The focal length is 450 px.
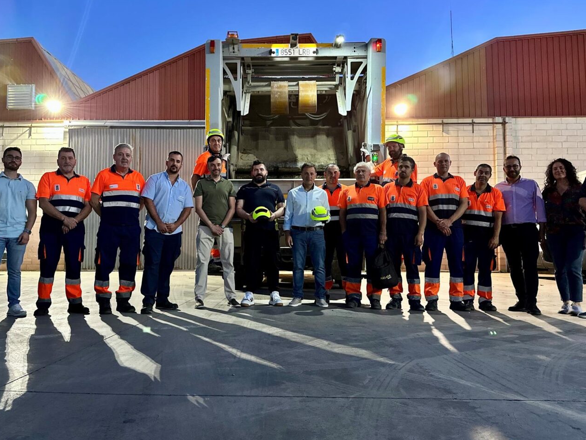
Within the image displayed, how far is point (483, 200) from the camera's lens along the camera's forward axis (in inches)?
205

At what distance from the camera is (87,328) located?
3759mm

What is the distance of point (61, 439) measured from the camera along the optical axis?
1.64 m

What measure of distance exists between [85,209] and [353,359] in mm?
3289

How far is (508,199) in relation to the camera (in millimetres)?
5293

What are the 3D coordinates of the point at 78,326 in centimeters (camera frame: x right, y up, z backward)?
(-188, -93, -386)

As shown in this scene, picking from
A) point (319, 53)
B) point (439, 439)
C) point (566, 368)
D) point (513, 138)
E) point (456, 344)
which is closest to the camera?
point (439, 439)

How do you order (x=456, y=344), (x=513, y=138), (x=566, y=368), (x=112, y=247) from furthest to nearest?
(x=513, y=138)
(x=112, y=247)
(x=456, y=344)
(x=566, y=368)

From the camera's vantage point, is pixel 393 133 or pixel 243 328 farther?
pixel 393 133

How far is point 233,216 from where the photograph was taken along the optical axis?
5.45 metres

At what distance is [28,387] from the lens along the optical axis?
221cm

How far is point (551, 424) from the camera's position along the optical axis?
6.23 ft

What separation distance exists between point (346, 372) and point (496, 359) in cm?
107

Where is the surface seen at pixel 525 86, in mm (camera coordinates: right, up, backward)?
(6334, 3651, -12490)

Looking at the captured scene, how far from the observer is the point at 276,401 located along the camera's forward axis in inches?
82.2

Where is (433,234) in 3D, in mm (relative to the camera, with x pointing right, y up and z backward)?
(1603, -166, -5167)

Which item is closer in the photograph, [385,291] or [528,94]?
[385,291]

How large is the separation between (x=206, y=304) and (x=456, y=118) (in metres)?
9.83

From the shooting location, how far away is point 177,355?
2891 millimetres

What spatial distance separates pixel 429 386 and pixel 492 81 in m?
12.2

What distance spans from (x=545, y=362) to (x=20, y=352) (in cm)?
340

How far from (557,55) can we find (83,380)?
1414cm

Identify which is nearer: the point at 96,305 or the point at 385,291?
the point at 96,305
